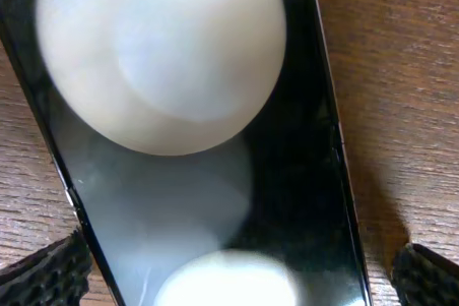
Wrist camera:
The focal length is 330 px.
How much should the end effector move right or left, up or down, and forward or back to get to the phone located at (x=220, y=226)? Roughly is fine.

7 millimetres left, 12 millimetres up and 0 millimetres back, gripper frame.

